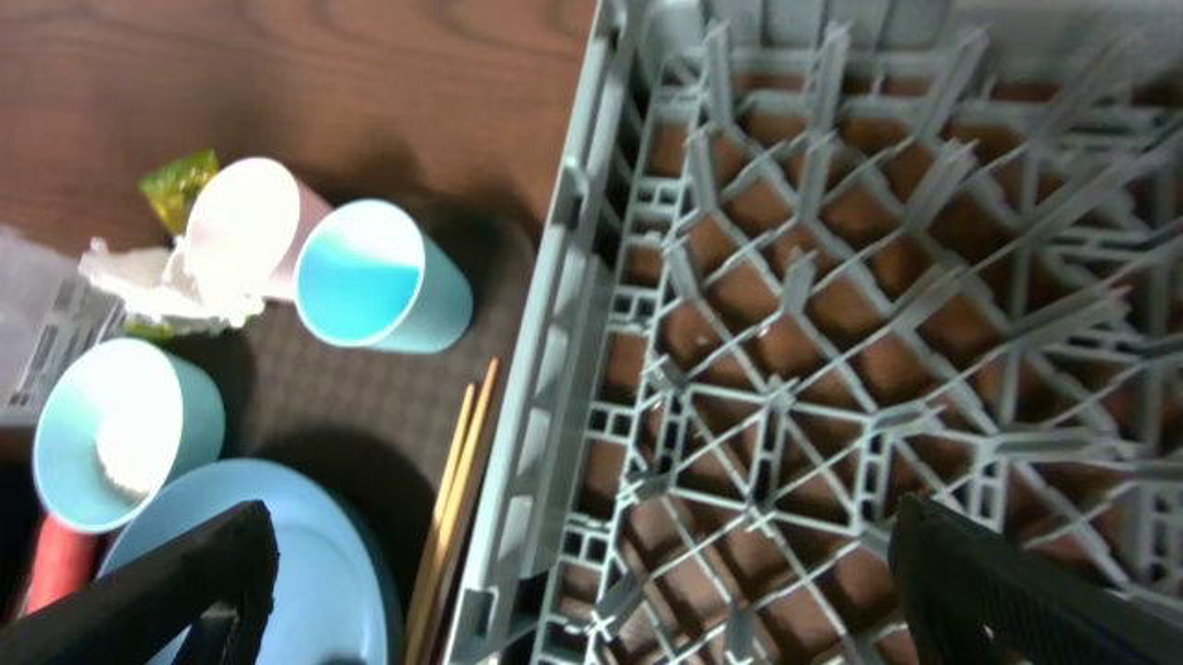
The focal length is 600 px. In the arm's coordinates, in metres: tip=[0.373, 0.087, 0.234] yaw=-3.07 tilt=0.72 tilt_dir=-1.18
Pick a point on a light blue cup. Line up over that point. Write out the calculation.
Light blue cup: at (383, 294)
Going straight down, the gripper lands at: (702, 503)
Gap right in the image ≈ -0.183 m
Gap up in the image ≈ 0.118 m
Image right, in the arm's axes = (cos(yaw), sin(yaw)) = (cos(-3.07), sin(-3.07)) = (-0.997, -0.072)
Image up, in the arm's axes = (-sin(yaw), cos(yaw)) = (0.072, -0.997)
Move = gap right × image right + gap up × image up = -0.183 × (-0.997, -0.072) + 0.118 × (0.072, -0.997) = (0.191, -0.104) m
New position = tip + move = (0.373, 0.087) + (0.191, -0.104) = (0.564, -0.017) m
Distance to move = √(0.191² + (-0.104)²) = 0.217 m
Already lined up (within 0.02 m)? 0.217 ≥ 0.02, so no
